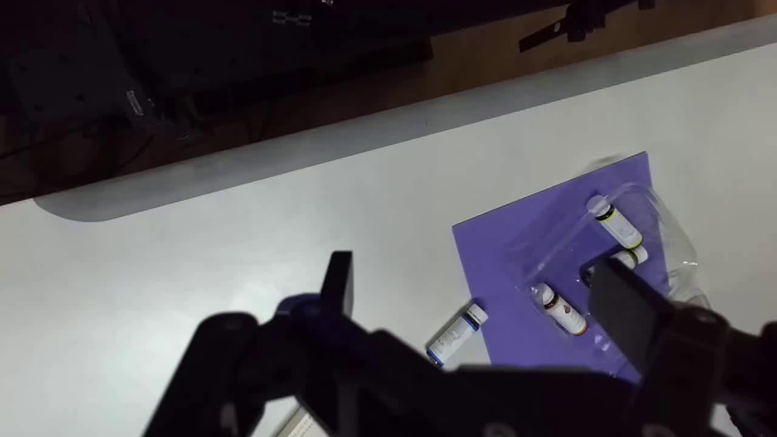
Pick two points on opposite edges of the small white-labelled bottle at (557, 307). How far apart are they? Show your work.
True span ≈ 8.3 cm
Opposite edges: (534, 286), (584, 332)
Span in the image = √((584 - 534)² + (332 - 286)²) = 68 px
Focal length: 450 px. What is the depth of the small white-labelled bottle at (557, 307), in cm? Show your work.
Distance from the camera = focal length × true span / span in the image = 450 × 8.3 / 68 = 54.9 cm
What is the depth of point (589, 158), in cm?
51.5
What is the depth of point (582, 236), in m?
0.528
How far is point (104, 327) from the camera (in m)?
0.415
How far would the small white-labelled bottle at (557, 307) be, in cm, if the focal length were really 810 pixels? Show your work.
Distance from the camera = focal length × true span / span in the image = 810 × 8.3 / 68 = 98.9 cm
